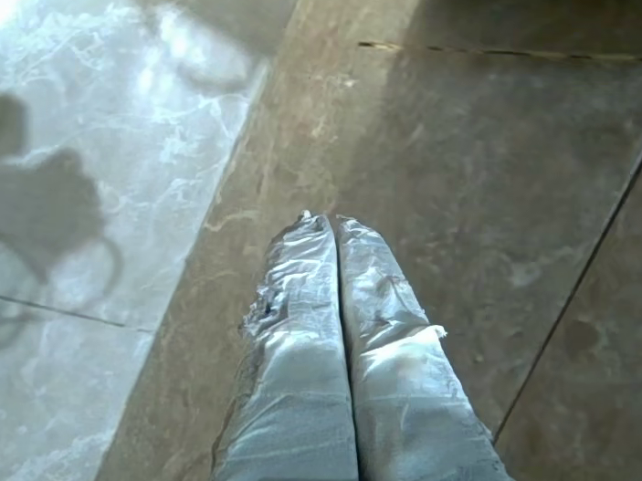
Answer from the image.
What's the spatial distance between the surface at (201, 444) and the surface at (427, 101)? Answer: 381 millimetres.
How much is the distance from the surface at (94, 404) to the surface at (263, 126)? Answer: 387 millimetres.
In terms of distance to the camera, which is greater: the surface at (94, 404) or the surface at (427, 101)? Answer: The surface at (94, 404).
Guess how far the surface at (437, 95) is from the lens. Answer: 440 millimetres.
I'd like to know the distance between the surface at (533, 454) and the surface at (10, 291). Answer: 527 millimetres.
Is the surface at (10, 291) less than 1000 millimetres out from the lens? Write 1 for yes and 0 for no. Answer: 1
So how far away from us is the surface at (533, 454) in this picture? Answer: 310 millimetres.
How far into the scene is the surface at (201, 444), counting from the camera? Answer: 565 millimetres.
